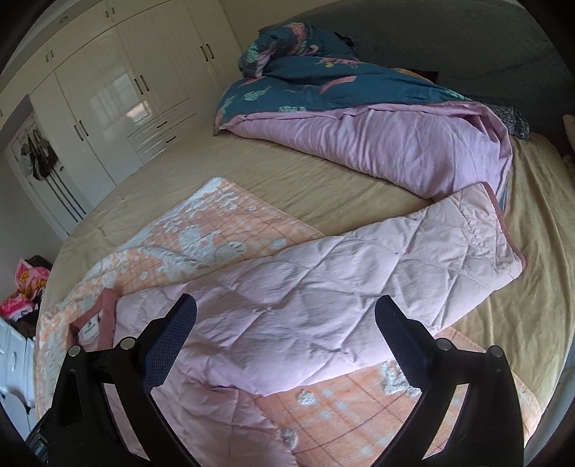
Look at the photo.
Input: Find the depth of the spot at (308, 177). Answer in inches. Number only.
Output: 18.7
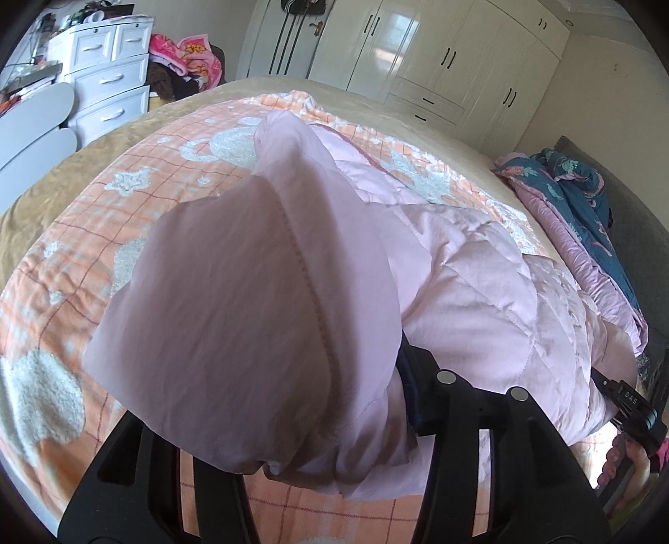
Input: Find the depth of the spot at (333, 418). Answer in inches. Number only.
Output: 2.6
